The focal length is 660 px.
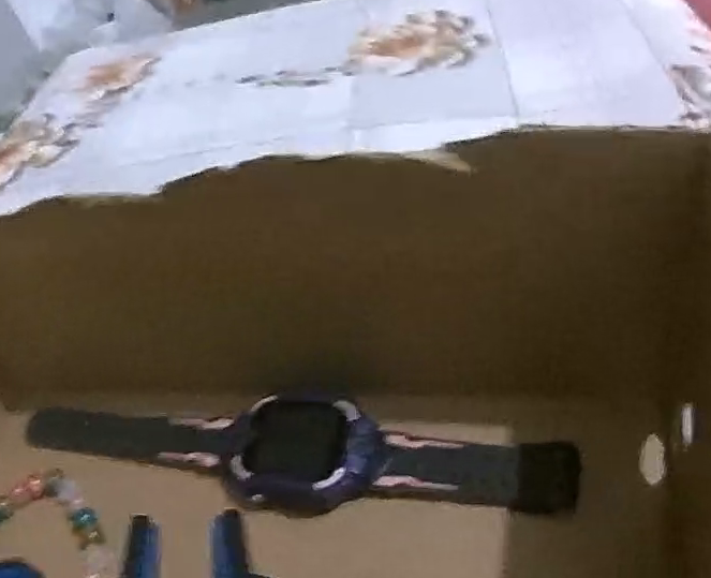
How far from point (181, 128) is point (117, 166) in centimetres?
5.3

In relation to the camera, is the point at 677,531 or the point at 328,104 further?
the point at 328,104

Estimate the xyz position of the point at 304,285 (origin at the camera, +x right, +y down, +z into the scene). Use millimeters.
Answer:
(-16, -1, 210)

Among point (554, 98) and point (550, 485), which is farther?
point (554, 98)

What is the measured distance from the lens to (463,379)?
23.1 centimetres

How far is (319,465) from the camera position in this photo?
0.721 ft

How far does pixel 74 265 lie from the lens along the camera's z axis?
0.216 meters

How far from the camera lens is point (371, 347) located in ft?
0.746

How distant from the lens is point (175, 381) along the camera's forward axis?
10.19 inches

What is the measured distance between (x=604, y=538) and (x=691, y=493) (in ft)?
0.117

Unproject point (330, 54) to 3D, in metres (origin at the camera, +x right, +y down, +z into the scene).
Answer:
(-0.011, -0.173, 0.468)

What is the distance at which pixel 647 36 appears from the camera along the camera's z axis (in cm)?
38.0

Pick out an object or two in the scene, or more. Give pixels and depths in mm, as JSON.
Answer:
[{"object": "floral-print cloth", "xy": [382, 79], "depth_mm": 423}]

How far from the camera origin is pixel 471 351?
0.220m

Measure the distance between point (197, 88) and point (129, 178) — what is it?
0.111m

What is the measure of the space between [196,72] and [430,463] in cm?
39.5

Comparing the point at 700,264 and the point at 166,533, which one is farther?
the point at 166,533

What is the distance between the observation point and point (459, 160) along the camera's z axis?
0.567 feet
